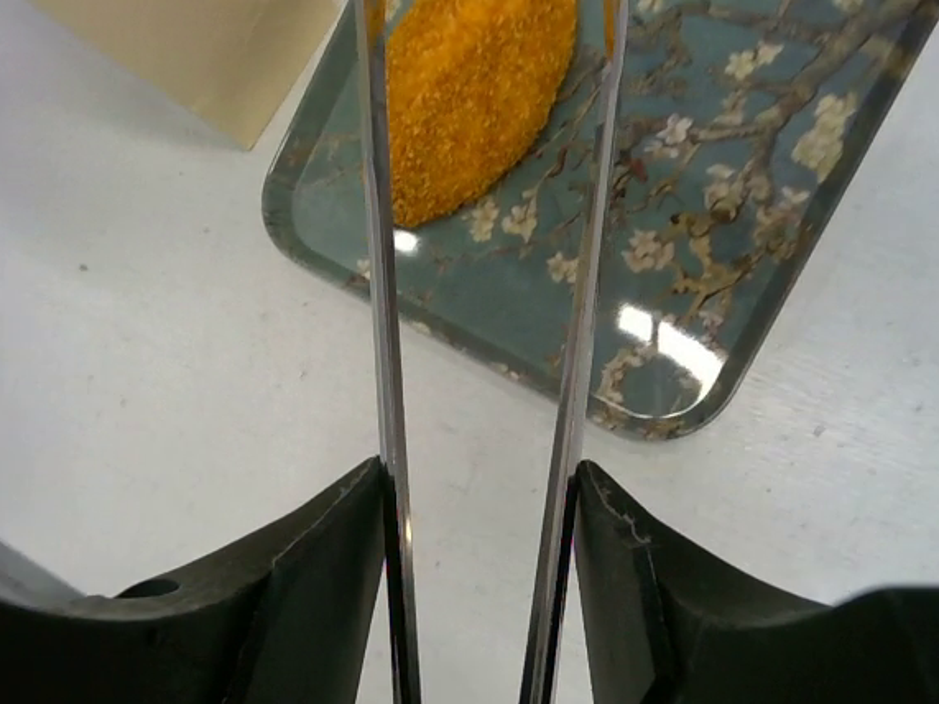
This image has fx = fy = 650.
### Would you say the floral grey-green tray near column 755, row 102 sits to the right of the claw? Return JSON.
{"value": true}

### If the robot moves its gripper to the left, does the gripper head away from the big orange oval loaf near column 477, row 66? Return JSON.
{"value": false}

